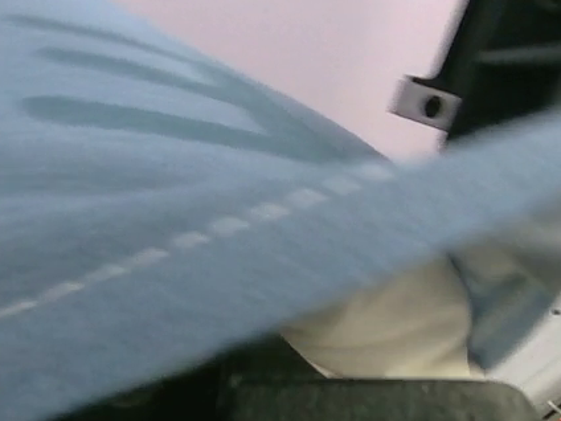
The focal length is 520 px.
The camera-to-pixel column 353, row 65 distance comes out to 0.682 m.
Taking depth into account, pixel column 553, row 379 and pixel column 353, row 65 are 0.429 m apart.
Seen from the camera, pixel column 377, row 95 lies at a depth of 0.688 m.
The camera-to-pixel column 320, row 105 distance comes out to 0.697 m.
